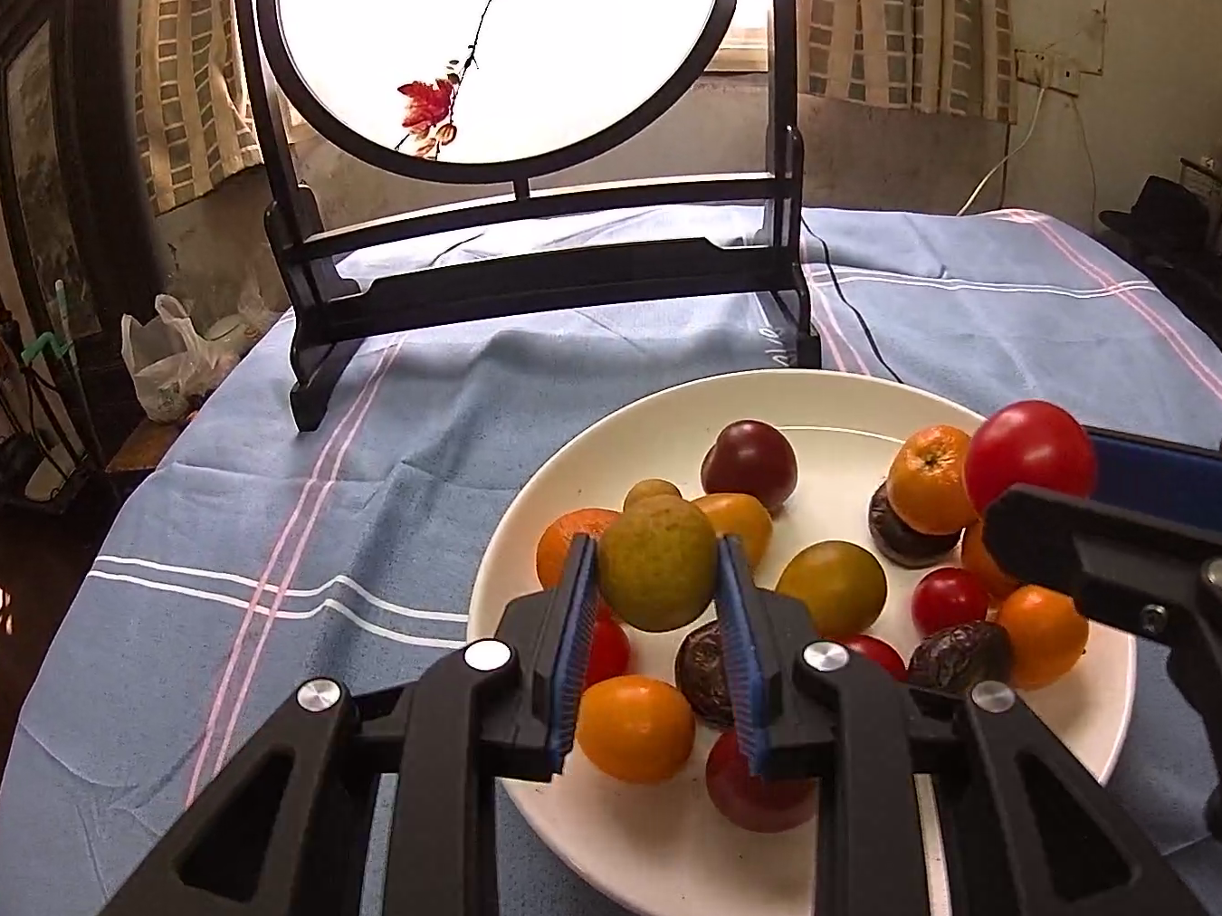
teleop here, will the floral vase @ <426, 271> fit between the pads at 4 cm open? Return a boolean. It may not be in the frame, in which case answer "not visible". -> not visible
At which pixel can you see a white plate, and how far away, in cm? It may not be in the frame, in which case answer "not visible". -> <563, 825>, 12 cm
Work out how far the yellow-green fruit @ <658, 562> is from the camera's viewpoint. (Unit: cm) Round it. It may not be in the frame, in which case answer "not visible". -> 11 cm.
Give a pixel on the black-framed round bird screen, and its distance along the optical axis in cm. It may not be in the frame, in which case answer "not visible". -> <518, 1>, 25 cm
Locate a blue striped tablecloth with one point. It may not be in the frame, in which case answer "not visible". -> <255, 508>
